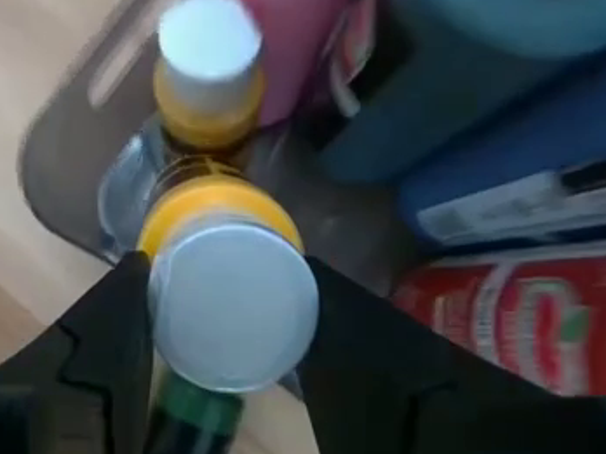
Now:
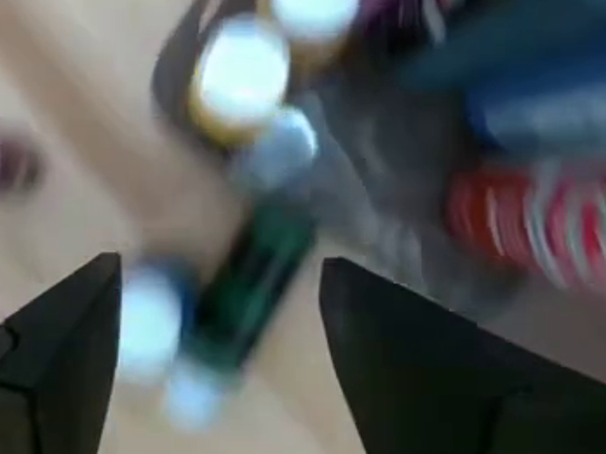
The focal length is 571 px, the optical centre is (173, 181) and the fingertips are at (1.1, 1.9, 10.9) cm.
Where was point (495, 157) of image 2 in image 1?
[441, 252]
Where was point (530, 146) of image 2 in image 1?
[473, 239]
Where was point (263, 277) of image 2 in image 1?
out of view
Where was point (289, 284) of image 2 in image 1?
out of view
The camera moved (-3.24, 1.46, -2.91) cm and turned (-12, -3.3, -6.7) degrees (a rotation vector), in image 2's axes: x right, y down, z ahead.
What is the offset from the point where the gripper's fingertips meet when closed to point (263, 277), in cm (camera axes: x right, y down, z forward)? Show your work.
Match in image 1: out of view, so can't triangulate
Depth ≈ 23.7 cm
Right of the camera = (x - centre x) * depth / focal length = (263 - 173) * 23.7 / 571 = 3.7 cm
Down from the camera = (y - centre y) * depth / focal length = (277 - 181) * 23.7 / 571 = 4.0 cm
Offset = (right, down, depth) - fingertips = (3.7, 4.0, 23.7) - (1.1, 1.9, 10.9) = (2.6, 2.1, 12.8) cm
Between the fingers? no
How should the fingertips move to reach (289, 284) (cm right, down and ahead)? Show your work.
Match in image 1: out of view, so can't triangulate
Depth ≈ 24.0 cm
Right of the camera = (x - centre x) * depth / focal length = (289 - 173) * 24.0 / 571 = 4.9 cm
Down from the camera = (y - centre y) * depth / focal length = (284 - 181) * 24.0 / 571 = 4.3 cm
Offset = (right, down, depth) - fingertips = (4.9, 4.3, 24.0) - (1.1, 1.9, 10.9) = (3.8, 2.4, 13.1) cm
Between the fingers? no
